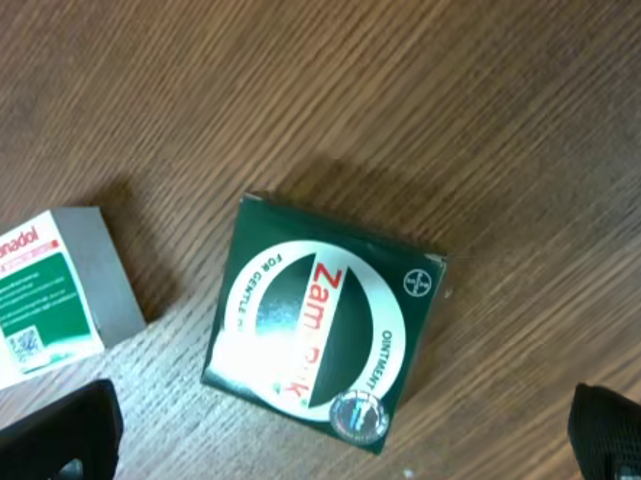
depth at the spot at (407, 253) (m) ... 0.127
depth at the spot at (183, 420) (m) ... 0.189
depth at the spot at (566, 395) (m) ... 0.146
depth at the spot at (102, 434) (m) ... 0.091
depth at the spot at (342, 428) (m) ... 0.143
